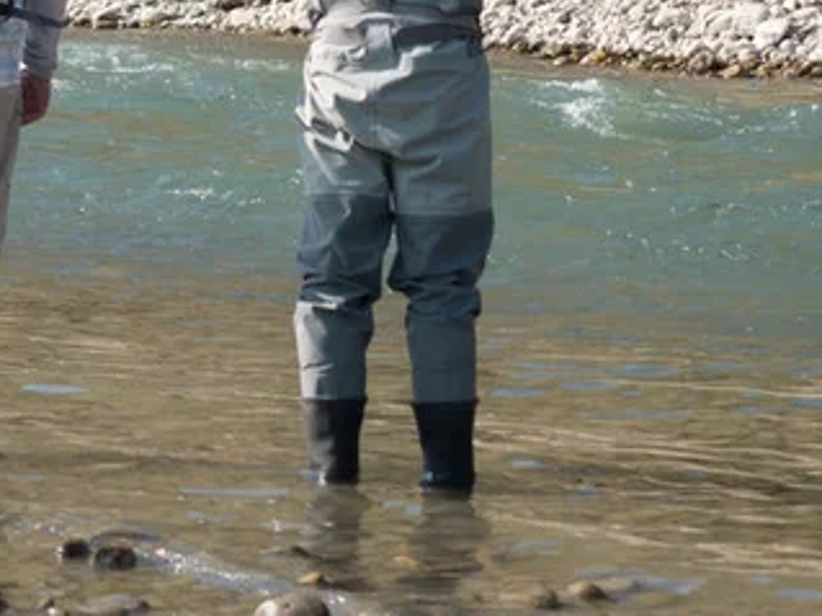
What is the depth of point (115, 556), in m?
7.75
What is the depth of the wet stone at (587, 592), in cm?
746.9
